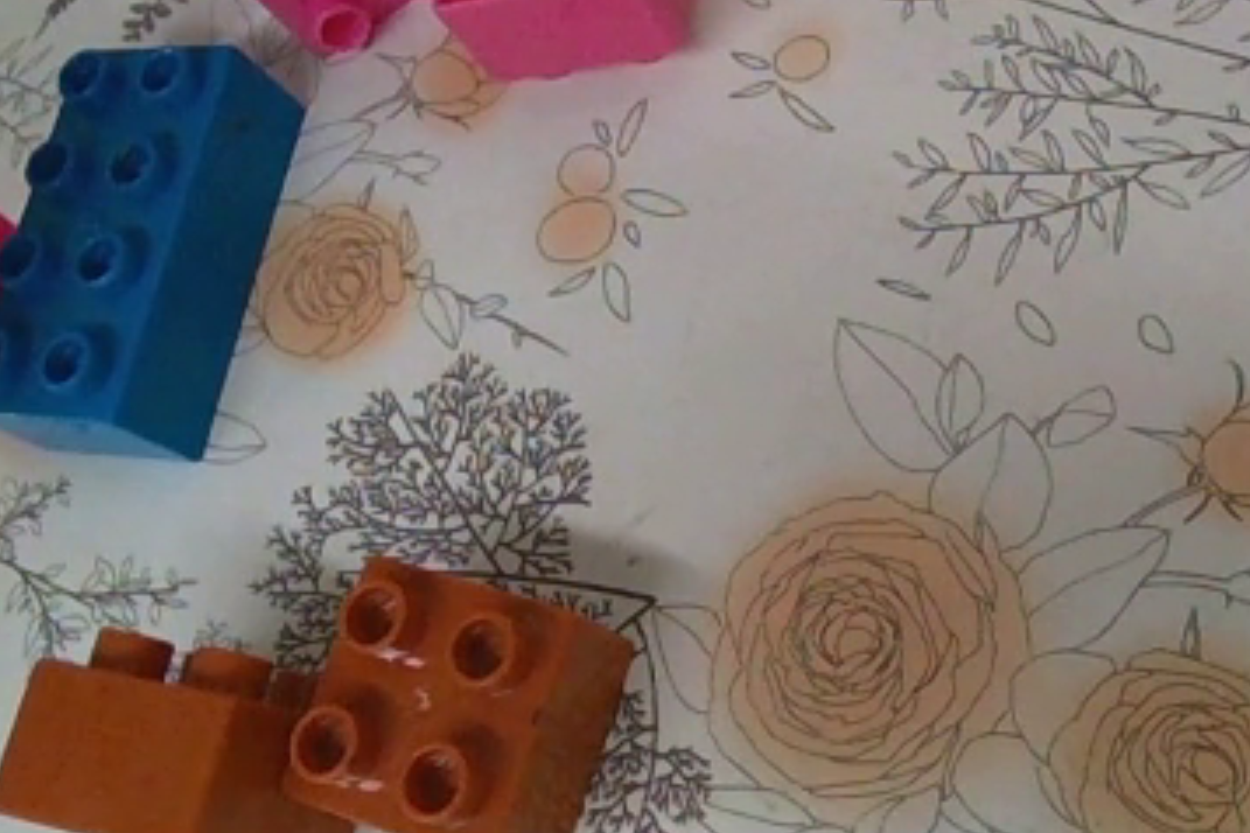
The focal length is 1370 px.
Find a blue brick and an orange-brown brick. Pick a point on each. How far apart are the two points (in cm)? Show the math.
Blue brick: pixel (127, 264), depth ~ 20.1 cm
Orange-brown brick: pixel (456, 722), depth ~ 16.4 cm
Difference in the image plane ~ 8.4 cm
Depth difference = 20.1 - 16.4 = 3.7 cm
Straight-line distance = sqrt(difference in the image plane**2 + depth difference**2) = sqrt(8.4**2 + 3.7**2) = 9.2 cm
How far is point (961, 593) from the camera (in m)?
0.172
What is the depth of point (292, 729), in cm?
17.0
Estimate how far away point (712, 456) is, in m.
0.188
